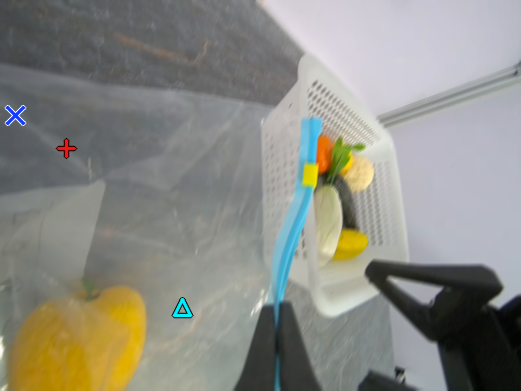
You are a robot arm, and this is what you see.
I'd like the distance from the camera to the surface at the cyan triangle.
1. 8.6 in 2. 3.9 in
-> 1
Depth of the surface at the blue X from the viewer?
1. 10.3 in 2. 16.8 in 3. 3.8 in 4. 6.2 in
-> 4
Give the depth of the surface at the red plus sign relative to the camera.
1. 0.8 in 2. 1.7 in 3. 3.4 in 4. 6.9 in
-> 4
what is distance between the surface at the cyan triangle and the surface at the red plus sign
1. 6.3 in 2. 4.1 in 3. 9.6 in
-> 1
